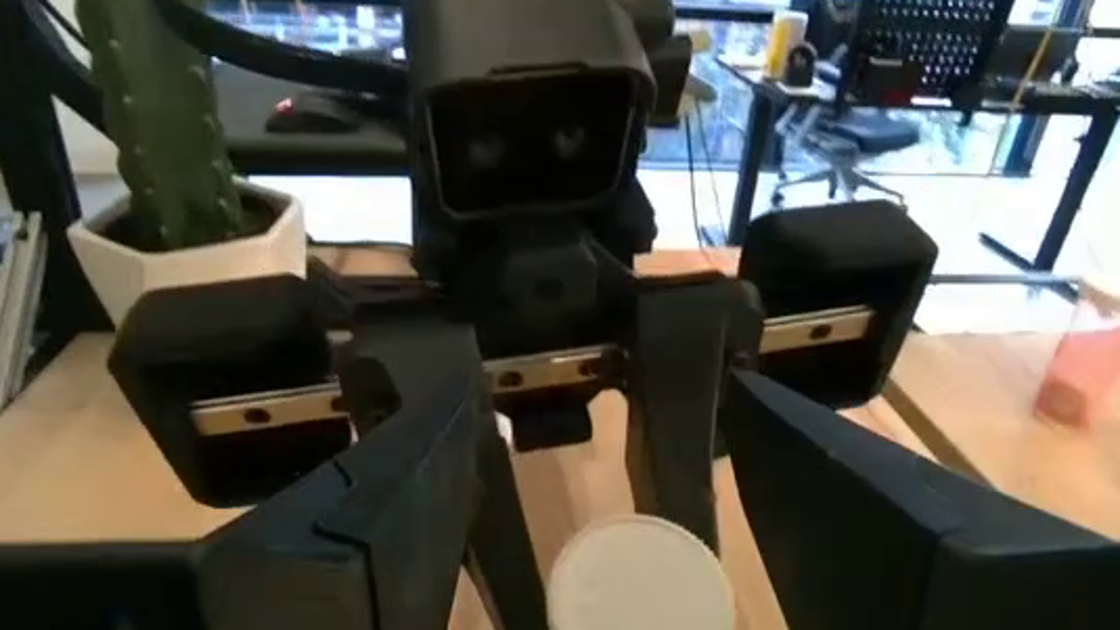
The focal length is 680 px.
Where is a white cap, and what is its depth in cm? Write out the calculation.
Position in the image: (639, 585)
Edges: (549, 587), (729, 587)
Apparent span = 729 - 549 = 180 px
Real span ≈ 2.5 cm
Distance from the camera = focal length · real span / apparent span = 680 · 2.5 / 180 = 9.4 cm
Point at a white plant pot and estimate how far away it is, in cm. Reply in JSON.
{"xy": [126, 271], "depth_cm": 41.1}
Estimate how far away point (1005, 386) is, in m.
0.31
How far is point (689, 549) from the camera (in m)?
0.10
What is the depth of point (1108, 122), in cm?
258.9
